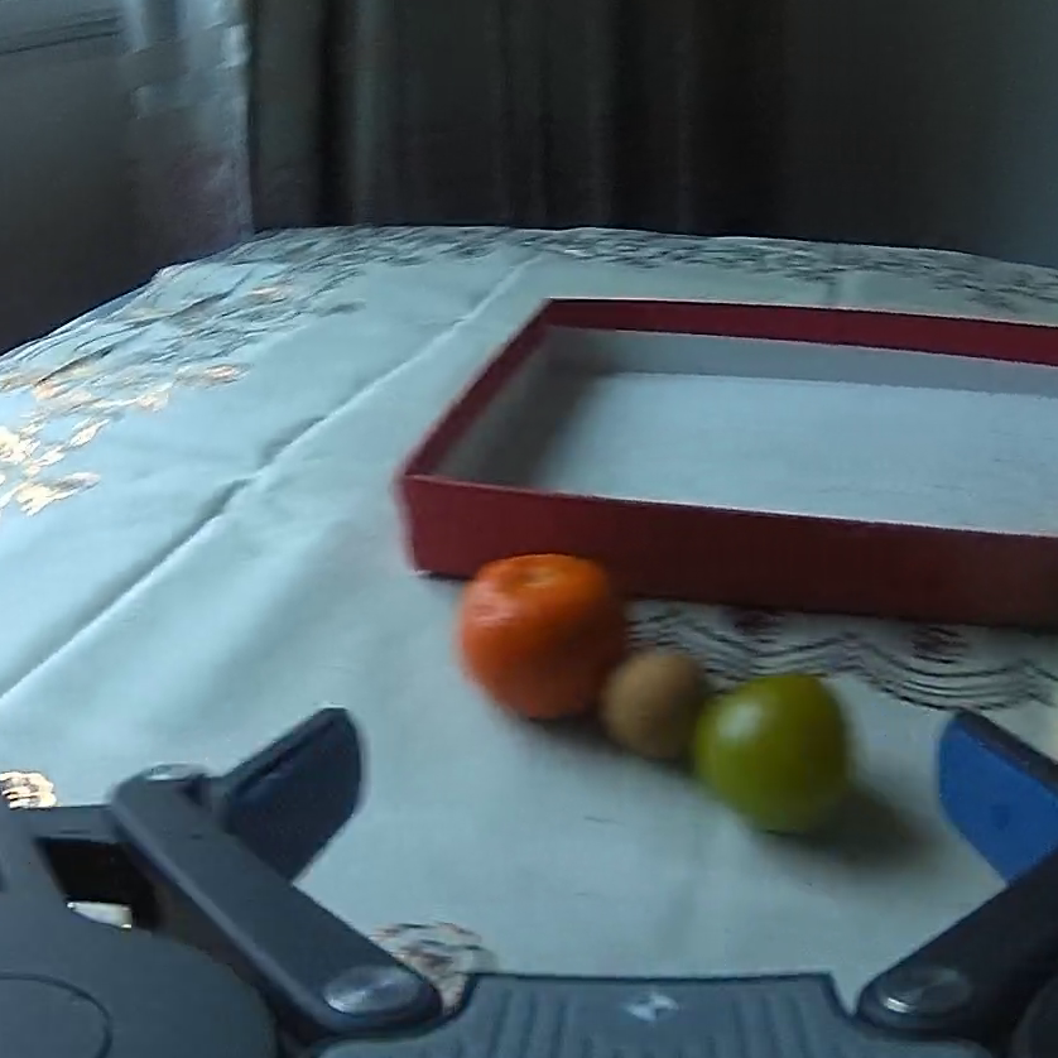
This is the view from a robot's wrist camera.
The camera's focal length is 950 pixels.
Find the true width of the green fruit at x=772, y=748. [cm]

3.3 cm or so.

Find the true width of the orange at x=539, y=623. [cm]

4.1 cm or so.

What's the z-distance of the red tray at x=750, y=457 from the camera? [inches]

I'd estimate 14.1 in.

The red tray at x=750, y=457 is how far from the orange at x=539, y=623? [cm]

Somewhere around 15.5 cm.

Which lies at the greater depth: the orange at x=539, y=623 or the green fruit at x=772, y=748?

I think the orange.

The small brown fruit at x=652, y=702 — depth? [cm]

That's 21.3 cm.

